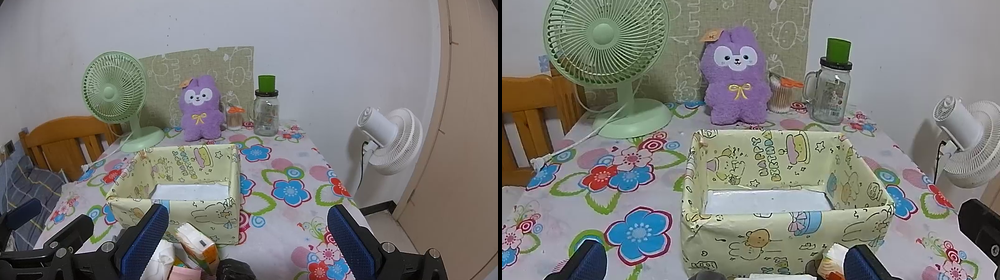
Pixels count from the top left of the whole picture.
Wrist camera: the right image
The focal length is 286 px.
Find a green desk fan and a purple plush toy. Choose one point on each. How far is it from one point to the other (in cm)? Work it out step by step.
Green desk fan: pixel (609, 45), depth ≈ 39.9 cm
Purple plush toy: pixel (733, 78), depth ≈ 55.7 cm
Difference across the image ≈ 20.1 cm
Depth difference = 55.7 - 39.9 = 15.8 cm
Distance = √(difference across the image² + depth difference²) = √(20.1² + 15.8²) = 25.6 cm
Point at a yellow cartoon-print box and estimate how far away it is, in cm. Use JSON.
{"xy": [781, 236], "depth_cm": 22.6}
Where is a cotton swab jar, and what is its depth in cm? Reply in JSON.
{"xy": [781, 96], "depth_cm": 62.7}
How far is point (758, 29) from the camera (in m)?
0.62
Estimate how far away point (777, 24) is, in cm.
61.1
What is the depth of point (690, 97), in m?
0.70
